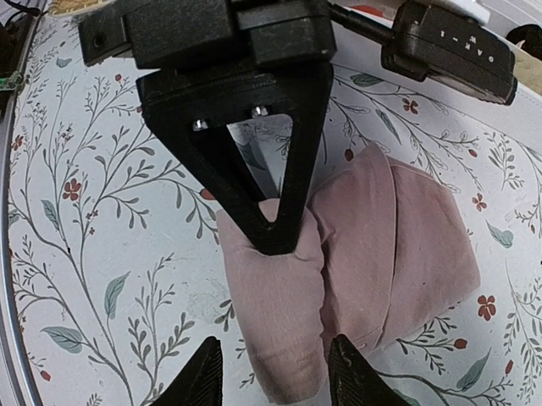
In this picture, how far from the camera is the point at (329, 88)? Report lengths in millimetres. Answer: 80 millimetres
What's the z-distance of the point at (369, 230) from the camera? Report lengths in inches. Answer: 5.2 inches
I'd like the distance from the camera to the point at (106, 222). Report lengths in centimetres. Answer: 15.1 centimetres
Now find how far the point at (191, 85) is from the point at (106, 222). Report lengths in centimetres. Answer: 11.1 centimetres
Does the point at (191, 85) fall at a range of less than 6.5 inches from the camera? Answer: Yes
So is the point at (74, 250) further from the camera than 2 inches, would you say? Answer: Yes
